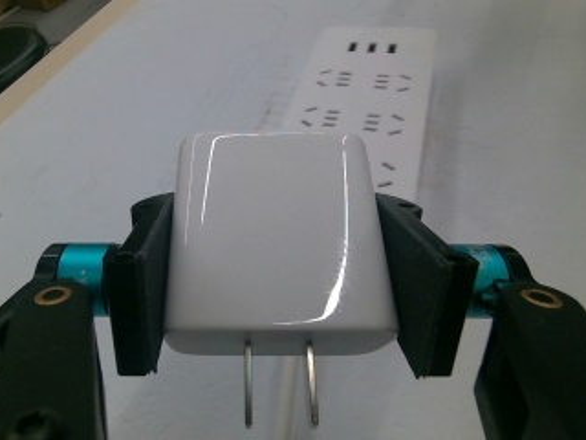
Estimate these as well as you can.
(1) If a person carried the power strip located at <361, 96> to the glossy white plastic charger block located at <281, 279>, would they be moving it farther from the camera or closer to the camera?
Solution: closer
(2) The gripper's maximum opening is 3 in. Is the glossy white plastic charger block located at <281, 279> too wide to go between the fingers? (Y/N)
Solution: N
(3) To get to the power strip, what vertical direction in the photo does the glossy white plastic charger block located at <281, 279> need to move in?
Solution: up
